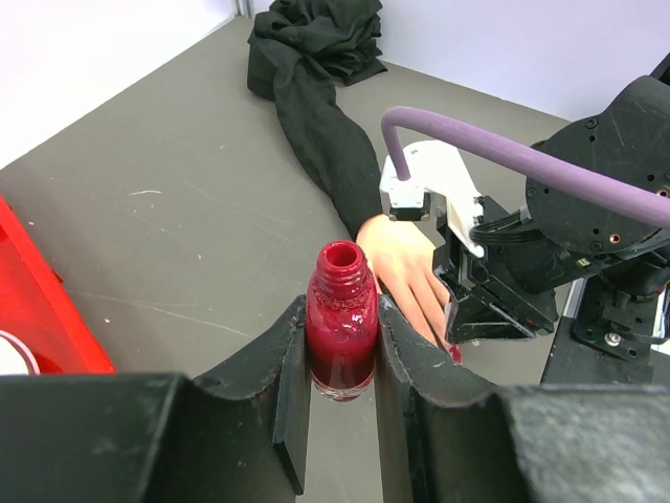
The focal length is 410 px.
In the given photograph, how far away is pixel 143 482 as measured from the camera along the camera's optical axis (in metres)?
0.032

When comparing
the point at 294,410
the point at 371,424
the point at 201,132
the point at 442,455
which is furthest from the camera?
the point at 201,132

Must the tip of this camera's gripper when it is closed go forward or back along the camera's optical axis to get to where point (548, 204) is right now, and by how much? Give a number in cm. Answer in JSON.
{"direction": "forward", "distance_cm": 2.7}

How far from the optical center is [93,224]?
0.491 metres

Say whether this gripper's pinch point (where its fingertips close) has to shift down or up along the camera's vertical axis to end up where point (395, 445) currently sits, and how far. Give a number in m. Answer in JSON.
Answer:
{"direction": "down", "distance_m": 0.018}

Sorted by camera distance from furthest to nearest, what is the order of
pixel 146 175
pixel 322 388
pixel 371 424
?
1. pixel 146 175
2. pixel 371 424
3. pixel 322 388

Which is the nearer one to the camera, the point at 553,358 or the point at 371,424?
the point at 371,424

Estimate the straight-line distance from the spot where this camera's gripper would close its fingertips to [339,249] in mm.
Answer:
53

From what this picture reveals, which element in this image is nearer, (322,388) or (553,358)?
(322,388)

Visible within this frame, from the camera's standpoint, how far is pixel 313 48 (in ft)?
1.962

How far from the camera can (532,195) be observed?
18.1cm

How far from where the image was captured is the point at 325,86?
614 millimetres

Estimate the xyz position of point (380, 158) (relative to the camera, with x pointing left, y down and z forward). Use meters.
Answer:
(-0.055, -0.127, 0.558)

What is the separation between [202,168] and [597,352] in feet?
1.672

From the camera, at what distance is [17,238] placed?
0.380m

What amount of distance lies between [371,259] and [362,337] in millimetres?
328

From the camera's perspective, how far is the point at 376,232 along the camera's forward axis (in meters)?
0.437

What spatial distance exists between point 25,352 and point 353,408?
29.4 cm

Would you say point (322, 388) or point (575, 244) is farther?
point (575, 244)

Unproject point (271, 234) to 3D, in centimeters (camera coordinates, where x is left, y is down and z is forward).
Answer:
(8.1, -2.1, 48.4)

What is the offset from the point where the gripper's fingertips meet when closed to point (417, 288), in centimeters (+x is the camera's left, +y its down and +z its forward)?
(-7.5, 1.7, 25.8)

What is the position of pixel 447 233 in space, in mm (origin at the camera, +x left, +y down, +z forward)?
(-71, -13, 271)

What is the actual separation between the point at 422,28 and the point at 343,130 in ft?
0.929

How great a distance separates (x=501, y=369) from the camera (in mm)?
392

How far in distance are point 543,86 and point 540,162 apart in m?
0.611

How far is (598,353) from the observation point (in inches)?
15.64

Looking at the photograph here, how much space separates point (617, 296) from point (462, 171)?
0.287 meters
